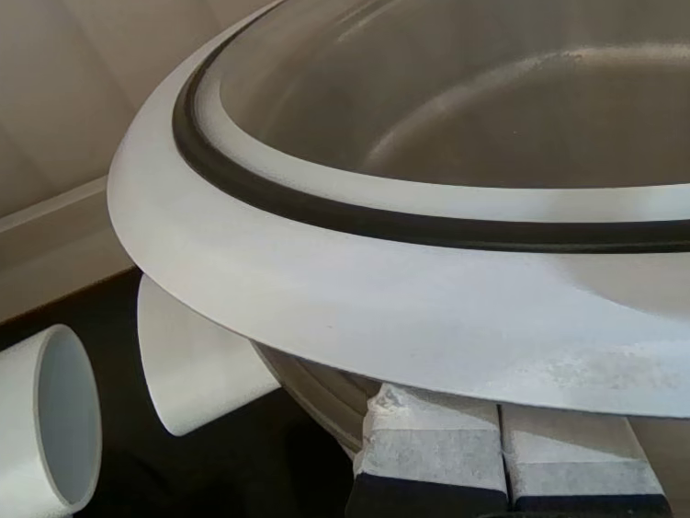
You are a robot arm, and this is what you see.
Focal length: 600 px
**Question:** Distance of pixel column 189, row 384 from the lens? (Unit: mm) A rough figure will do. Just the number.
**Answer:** 216

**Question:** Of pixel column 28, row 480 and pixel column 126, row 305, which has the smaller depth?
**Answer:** pixel column 28, row 480

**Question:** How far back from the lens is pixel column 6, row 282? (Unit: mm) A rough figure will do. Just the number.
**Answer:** 442

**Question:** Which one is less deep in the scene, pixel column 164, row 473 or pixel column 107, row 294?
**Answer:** pixel column 164, row 473

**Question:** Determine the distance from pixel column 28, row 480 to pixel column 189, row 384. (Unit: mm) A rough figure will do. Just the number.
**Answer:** 63

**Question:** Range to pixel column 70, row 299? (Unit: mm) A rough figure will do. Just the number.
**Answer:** 414

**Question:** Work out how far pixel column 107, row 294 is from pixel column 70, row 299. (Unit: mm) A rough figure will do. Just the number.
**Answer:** 27

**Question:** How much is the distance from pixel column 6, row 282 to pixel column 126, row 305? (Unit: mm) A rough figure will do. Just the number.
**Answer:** 108

